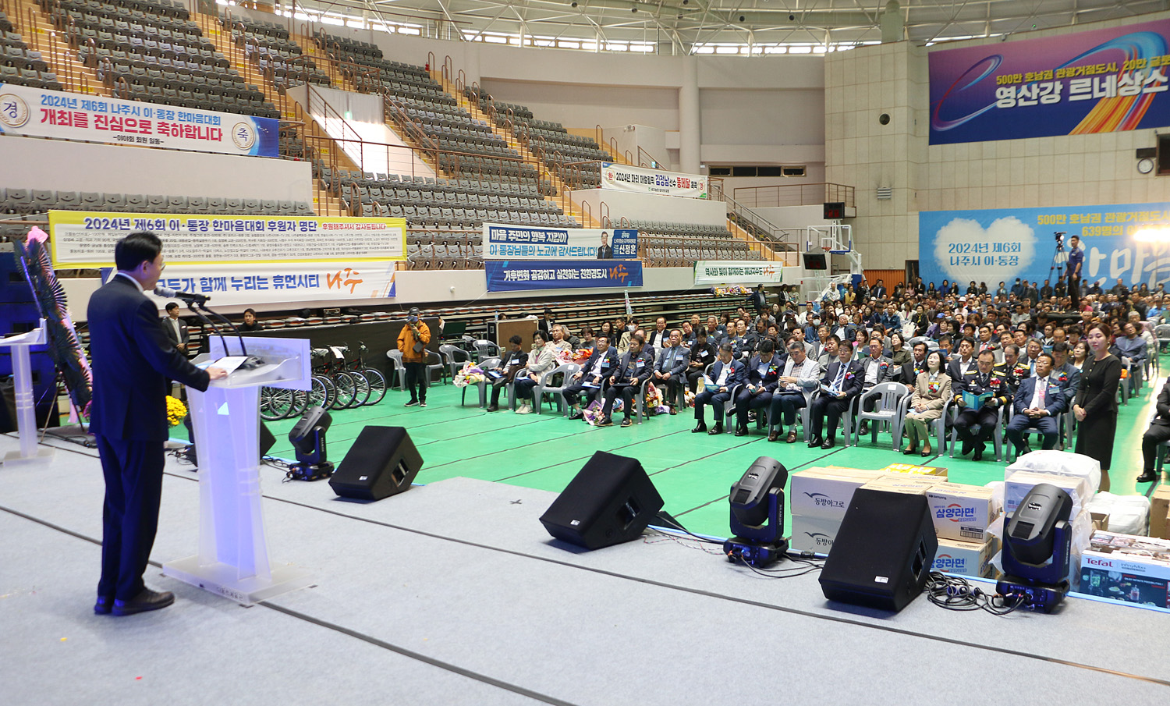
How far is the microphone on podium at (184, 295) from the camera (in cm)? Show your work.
Opposite edges: (153, 290), (207, 301)
Physical size ≈ 24.4 cm
Apparent size = sqrt((207 - 153)^2 + (301 - 290)^2) = 55 px
Focal length ≈ 800 px
Depth = focal length * physical size / apparent size = 800 * 24.4 / 55 = 354.9 cm
